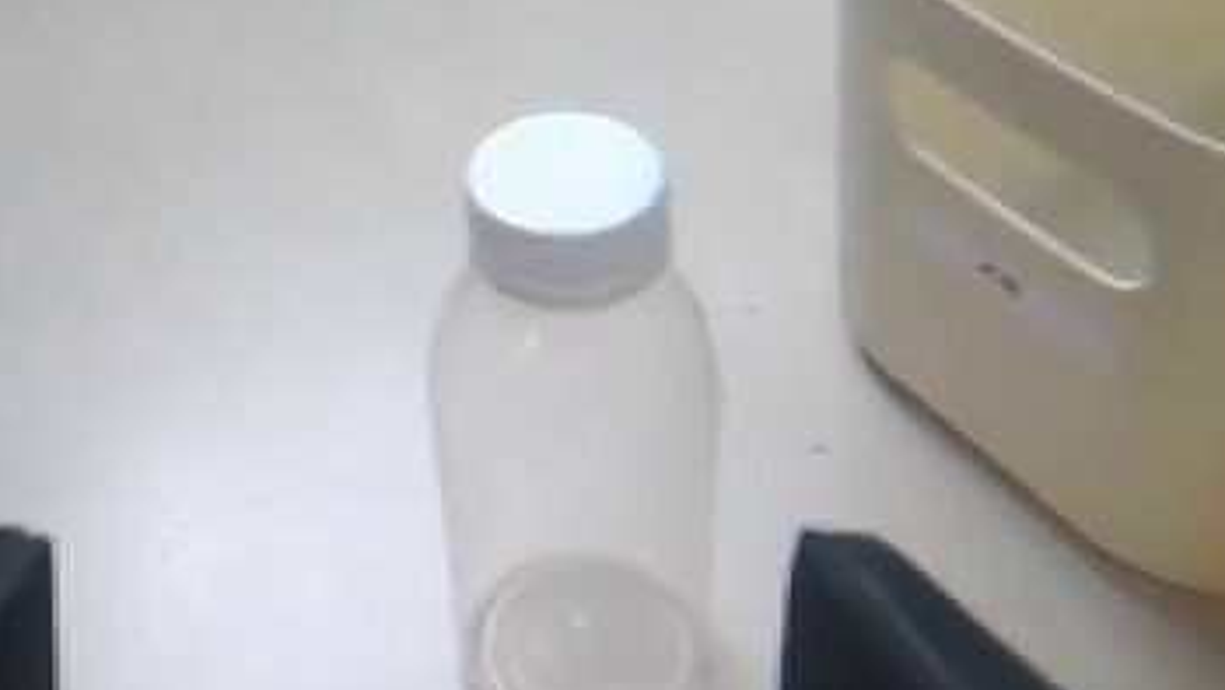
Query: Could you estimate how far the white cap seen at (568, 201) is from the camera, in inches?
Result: The white cap seen at (568, 201) has a depth from the camera of 12.4 inches.
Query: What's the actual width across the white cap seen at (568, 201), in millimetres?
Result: A gripper closing on the white cap seen at (568, 201) needs an opening of about 37 millimetres.
